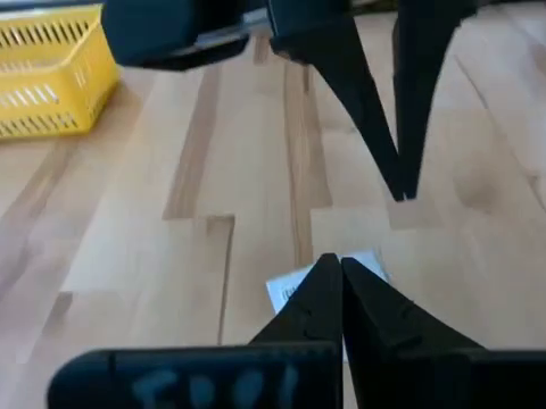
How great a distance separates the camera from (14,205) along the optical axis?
0.822ft

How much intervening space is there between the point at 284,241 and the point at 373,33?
0.868ft

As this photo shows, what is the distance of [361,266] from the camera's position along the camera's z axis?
0.096 meters

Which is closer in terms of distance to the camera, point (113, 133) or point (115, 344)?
point (115, 344)

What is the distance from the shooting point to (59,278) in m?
0.205

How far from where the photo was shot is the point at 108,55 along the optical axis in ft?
1.056

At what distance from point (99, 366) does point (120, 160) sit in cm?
25.1

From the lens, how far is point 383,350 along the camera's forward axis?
6.2cm

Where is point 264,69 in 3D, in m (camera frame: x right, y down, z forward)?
(-0.007, -0.121, 0.333)

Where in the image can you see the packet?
(283, 291)

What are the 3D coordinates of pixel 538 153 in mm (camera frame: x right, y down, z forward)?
(170, -33, 219)

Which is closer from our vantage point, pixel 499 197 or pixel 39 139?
pixel 499 197

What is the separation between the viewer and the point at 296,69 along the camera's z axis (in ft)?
1.071

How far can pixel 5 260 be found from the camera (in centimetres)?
21.9

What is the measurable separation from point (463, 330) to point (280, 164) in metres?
0.145

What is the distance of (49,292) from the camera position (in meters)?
0.200

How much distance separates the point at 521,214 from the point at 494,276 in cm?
4.8

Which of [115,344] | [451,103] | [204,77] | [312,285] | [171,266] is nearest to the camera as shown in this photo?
[312,285]
